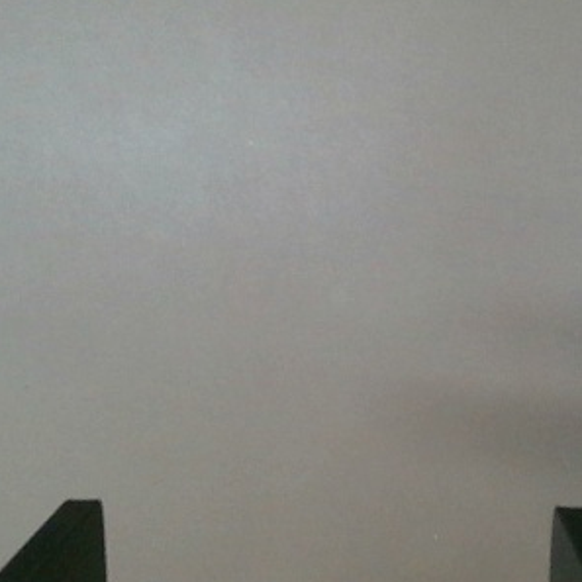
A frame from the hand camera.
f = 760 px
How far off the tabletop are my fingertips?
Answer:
about 17.2 inches
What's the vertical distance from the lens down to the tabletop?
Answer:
about 23.5 inches
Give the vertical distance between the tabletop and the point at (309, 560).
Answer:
about 0.0 inches
